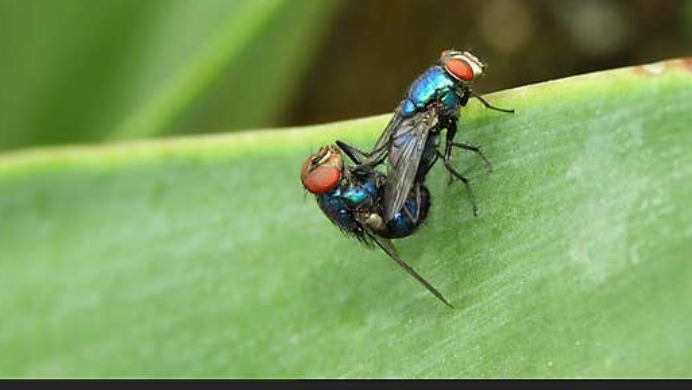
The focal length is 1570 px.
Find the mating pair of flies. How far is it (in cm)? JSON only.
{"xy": [404, 158], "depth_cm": 8.0}
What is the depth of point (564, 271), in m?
0.07
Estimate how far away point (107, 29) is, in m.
0.10
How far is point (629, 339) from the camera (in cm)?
7.0
